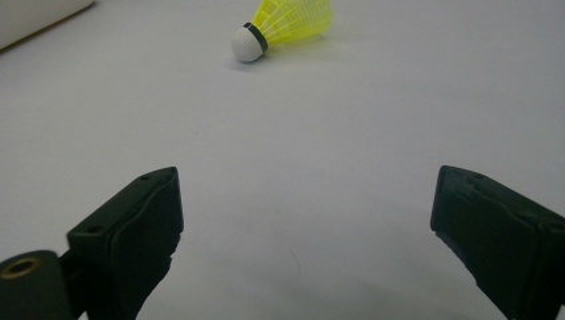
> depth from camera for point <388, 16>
27.7 centimetres
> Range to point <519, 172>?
14.8 centimetres
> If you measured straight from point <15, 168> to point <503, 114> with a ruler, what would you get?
31.0 centimetres
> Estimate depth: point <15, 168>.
18.6 centimetres
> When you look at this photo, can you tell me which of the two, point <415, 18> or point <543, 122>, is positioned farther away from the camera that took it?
Point <415, 18>
